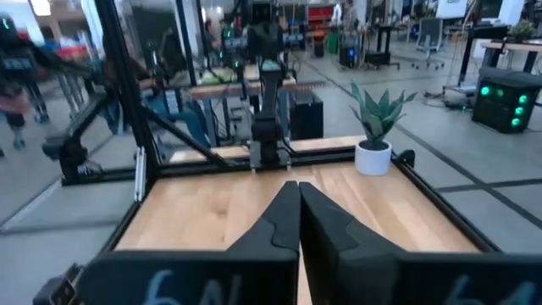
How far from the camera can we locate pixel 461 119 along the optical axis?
3.420 meters

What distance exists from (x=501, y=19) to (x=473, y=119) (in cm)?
132.3

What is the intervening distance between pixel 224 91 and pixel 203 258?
6.292 ft

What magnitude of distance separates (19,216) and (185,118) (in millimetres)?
1510

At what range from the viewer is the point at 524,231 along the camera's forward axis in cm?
167.1

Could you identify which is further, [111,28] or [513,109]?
[513,109]

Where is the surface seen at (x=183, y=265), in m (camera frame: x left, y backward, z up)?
(0.011, -0.034, -0.014)

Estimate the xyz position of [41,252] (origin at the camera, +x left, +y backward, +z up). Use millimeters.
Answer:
(1460, -1742, -631)

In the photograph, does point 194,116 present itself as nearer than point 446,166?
Yes

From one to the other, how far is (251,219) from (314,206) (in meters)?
0.565

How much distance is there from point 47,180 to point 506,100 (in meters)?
4.679

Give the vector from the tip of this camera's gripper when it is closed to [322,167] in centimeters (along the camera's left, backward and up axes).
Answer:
(-14.4, -71.8, -2.4)

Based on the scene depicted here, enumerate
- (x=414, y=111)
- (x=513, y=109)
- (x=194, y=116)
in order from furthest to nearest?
(x=414, y=111), (x=513, y=109), (x=194, y=116)

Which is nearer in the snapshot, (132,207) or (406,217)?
(406,217)

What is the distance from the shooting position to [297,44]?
0.627m

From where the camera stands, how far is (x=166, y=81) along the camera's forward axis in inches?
82.11

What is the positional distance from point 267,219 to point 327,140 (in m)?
0.931

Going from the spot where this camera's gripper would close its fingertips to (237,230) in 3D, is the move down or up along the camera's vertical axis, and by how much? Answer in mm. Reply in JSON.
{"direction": "down", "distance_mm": 149}

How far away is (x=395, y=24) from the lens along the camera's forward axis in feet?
17.038

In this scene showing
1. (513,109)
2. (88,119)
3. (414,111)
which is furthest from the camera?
(414,111)

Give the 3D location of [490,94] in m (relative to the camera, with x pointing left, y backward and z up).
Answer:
(-2.491, -3.084, 0.665)

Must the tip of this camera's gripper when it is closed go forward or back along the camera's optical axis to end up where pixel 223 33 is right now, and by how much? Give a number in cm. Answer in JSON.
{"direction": "forward", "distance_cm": 46.8}

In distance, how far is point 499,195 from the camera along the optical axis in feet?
6.569

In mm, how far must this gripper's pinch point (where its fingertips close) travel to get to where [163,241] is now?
557

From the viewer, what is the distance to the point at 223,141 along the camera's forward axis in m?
2.416

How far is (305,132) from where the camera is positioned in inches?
91.17

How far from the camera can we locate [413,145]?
2843 mm
